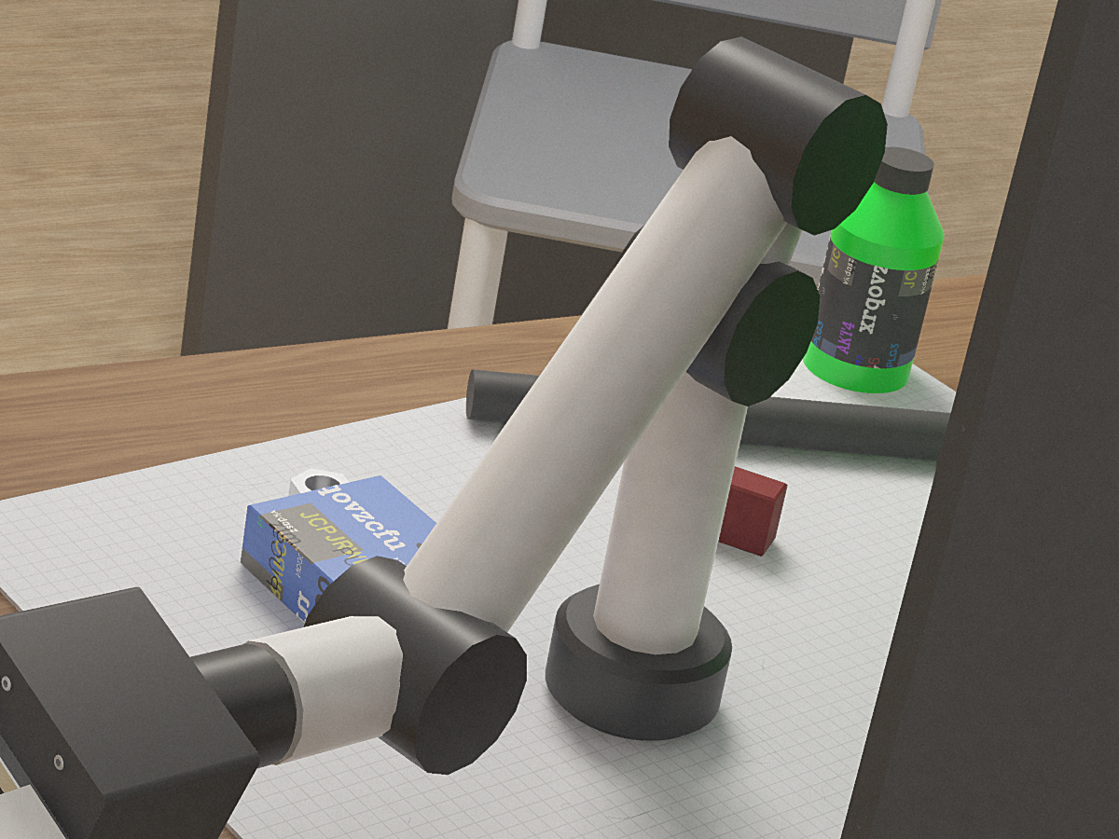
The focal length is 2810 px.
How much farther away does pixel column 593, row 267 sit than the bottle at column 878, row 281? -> 5.7 ft
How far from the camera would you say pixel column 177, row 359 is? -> 4.6 ft
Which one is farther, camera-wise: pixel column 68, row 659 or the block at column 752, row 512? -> The block at column 752, row 512
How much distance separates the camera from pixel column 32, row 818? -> 2.9 ft
